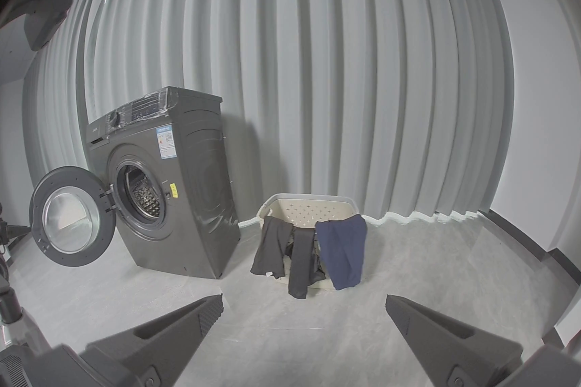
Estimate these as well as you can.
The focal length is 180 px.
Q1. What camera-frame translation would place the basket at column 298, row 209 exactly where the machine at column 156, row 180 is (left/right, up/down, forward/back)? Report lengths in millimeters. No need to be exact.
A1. Left by 548 millimetres, then up by 113 millimetres, then back by 298 millimetres

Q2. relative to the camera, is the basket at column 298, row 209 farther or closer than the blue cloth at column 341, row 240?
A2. Farther

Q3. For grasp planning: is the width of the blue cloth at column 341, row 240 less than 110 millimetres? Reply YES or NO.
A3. NO

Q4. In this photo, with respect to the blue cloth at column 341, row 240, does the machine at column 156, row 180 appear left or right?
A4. Left

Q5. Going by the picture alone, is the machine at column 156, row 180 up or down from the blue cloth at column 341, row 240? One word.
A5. Up

